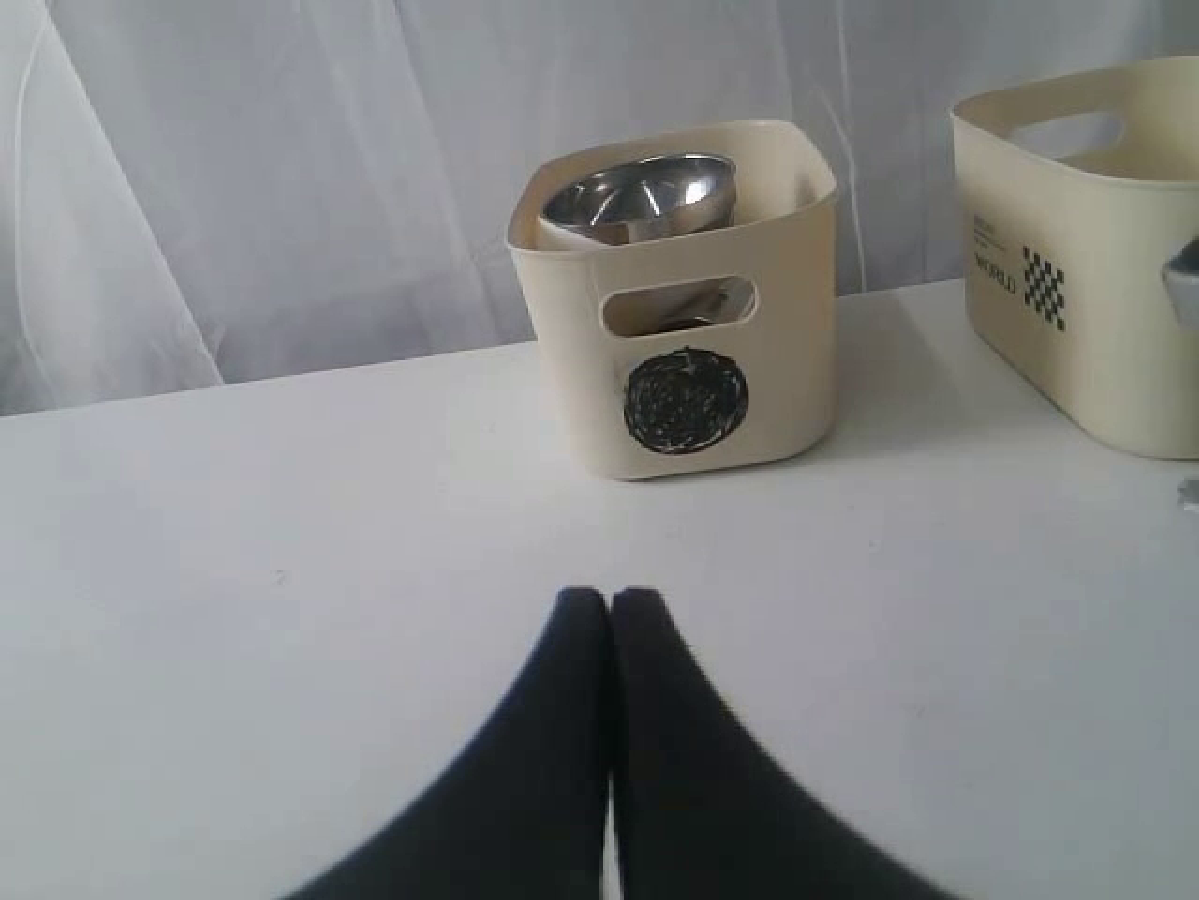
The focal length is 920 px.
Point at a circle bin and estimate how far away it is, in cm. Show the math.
Position in the image: (671, 402)
Edge pixels: (537, 330), (832, 276)
Apparent span = √((832 - 537)² + (330 - 276)²) = 300 px
Real span ≈ 15.5 cm
Depth = focal length × real span / apparent span = 920 × 15.5 / 300 = 47.5 cm
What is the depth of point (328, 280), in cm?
81.1
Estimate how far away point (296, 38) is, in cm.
71.4
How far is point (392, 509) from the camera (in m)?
0.552
